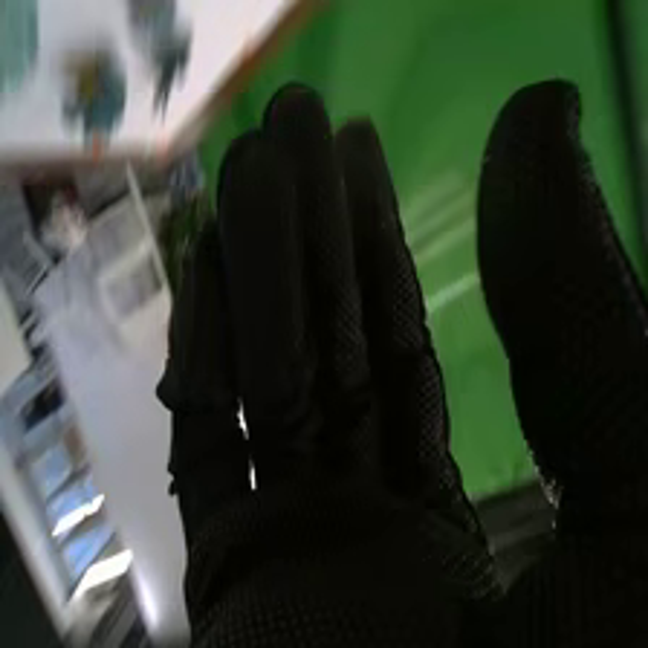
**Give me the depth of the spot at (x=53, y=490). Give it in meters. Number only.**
4.04

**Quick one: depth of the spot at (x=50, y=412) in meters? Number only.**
3.70

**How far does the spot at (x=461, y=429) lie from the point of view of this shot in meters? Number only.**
1.30

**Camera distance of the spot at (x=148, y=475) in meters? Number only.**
3.02

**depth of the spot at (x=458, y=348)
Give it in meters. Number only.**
1.26

